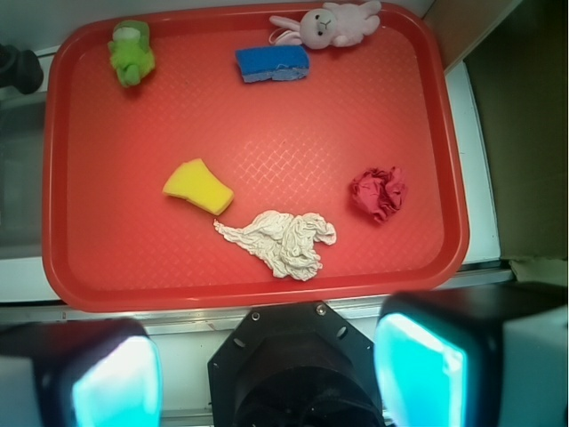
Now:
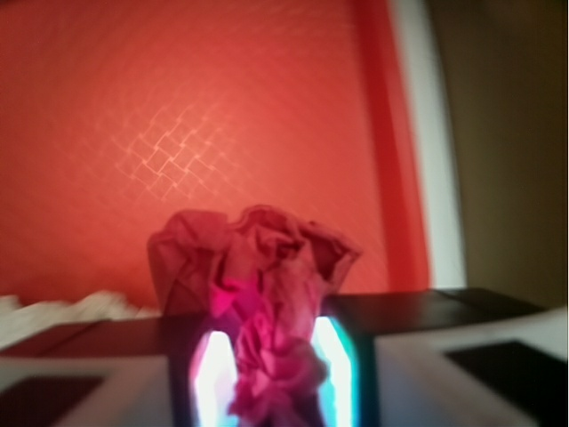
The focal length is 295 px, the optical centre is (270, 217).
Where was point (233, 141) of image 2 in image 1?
[364, 155]
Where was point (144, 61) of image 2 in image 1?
[327, 116]
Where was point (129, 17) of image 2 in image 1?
[321, 96]
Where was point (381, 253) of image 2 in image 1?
[442, 224]
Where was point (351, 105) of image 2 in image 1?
[428, 140]
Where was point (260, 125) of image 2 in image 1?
[378, 148]
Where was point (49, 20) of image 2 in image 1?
[287, 95]
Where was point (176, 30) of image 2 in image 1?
[342, 102]
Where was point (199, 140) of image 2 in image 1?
[348, 153]
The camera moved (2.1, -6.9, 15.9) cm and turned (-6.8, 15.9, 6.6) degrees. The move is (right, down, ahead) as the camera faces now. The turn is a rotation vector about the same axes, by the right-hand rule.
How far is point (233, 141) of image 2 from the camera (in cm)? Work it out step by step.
Match in image 1: (364, 155)
Lens distortion: small
Without the rotation = (364, 155) rotated by (6.8, -15.9, -6.6) degrees = (271, 115)
Disparity in x = 271 - 233 = 38 px
Pixels from centre = 271 - 270 = 1 px
Depth = (focal length * move right - pixels from centre * move ahead) / disparity = (295 * 2.1 - 1 * 15.9) / 38 = (619.5 - 15.9) / 38 = 603.6 / 38 = 15.9 cm
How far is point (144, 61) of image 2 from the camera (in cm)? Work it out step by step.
Match in image 1: (327, 116)
Lens distortion: too large to triangulate
Depth by eye: about 13.5 cm
